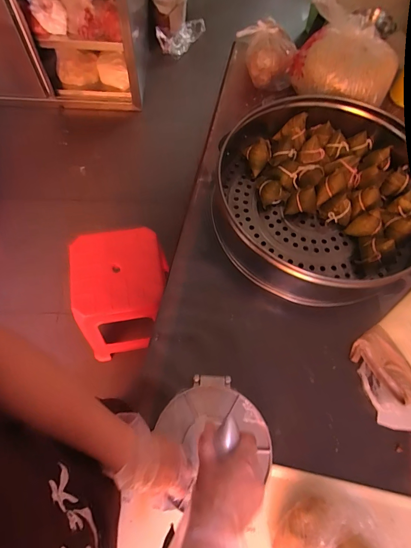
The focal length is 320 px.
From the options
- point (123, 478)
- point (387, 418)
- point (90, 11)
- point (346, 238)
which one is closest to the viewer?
point (123, 478)

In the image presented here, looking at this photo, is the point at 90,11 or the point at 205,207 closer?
the point at 205,207

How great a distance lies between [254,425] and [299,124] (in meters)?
0.641

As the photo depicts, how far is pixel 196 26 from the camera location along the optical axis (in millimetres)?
1948

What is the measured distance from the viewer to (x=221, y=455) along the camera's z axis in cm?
36.9

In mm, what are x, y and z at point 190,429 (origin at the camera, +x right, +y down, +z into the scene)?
(-25, 259, 522)

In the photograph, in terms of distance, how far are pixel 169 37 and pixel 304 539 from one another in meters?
2.368

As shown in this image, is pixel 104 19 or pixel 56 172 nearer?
pixel 104 19

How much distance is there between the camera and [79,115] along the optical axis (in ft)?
6.294

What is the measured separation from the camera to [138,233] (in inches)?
40.07

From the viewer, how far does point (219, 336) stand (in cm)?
61.5

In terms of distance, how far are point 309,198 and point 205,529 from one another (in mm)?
603

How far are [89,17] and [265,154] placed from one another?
1.379m

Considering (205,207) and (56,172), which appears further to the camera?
(56,172)

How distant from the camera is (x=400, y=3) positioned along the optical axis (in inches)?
43.81

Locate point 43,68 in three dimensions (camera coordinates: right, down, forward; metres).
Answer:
(-0.903, -1.142, 1.746)

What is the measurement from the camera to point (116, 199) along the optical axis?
1.791 m

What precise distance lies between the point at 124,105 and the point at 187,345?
170.9cm

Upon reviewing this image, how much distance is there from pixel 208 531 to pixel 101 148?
1.866 m

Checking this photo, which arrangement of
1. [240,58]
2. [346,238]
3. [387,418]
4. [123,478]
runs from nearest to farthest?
1. [123,478]
2. [387,418]
3. [346,238]
4. [240,58]

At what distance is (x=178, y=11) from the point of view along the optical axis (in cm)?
190.3

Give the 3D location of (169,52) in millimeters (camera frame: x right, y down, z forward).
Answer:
(-225, -1358, 1946)

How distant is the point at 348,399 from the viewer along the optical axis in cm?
58.0
